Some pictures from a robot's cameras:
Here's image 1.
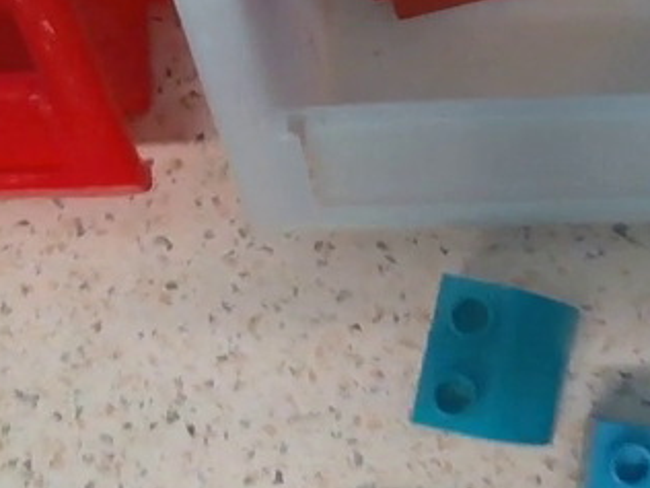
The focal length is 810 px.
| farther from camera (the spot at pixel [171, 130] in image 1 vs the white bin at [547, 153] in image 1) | The spot at pixel [171, 130] in image 1. |
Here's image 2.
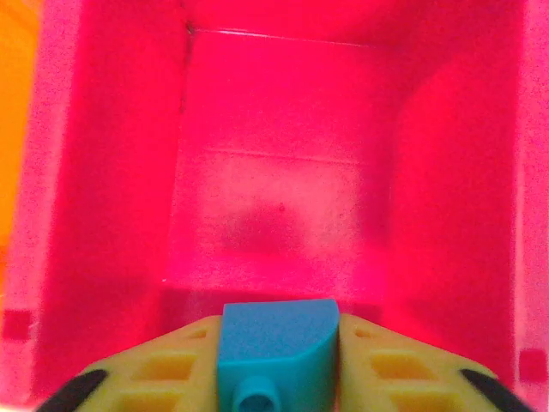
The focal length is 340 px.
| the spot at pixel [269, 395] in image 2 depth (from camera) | 2.5 inches. |
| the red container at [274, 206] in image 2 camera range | 5.9 inches. |
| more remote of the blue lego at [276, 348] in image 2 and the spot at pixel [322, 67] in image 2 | The spot at pixel [322, 67] in image 2. |
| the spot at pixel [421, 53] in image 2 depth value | 5.2 inches. |
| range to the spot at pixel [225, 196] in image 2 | 5.9 inches. |
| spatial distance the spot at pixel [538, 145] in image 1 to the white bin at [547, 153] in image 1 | 0.1 inches. |
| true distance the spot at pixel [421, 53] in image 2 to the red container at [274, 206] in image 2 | 3.4 inches. |
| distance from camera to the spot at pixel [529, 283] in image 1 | 7.3 inches. |
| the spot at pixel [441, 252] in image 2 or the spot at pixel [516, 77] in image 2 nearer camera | The spot at pixel [516, 77] in image 2. |
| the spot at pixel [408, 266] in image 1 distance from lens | 7.6 inches. |
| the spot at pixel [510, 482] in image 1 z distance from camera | 7.1 inches. |
